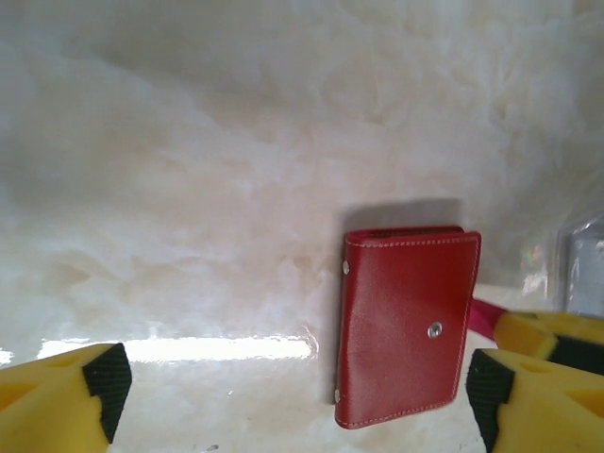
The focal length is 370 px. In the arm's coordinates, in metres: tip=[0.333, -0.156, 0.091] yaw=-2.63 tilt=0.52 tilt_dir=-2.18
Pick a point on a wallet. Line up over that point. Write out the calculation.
Wallet: at (406, 321)
Spot straight below the gripper: (217, 271)
Error right in the image ~ 0.090 m
Error up in the image ~ -0.034 m
Image right, in the arm's axes = (cos(yaw), sin(yaw)) = (cos(-2.63), sin(-2.63)) = (-0.872, -0.490)
Image up, in the arm's axes = (-sin(yaw), cos(yaw)) = (0.490, -0.872)
Move = error right * image right + error up * image up = 0.090 * (-0.872, -0.490) + (-0.034) * (0.490, -0.872) = (-0.095, -0.014) m
Target = tip + move = (0.333, -0.156) + (-0.095, -0.014) = (0.238, -0.170) m
Distance to move = sqrt((-0.095)**2 + (-0.014)**2) = 0.096 m
Lined up before moving (within 0.02 m)? 0.096 >= 0.02, so no
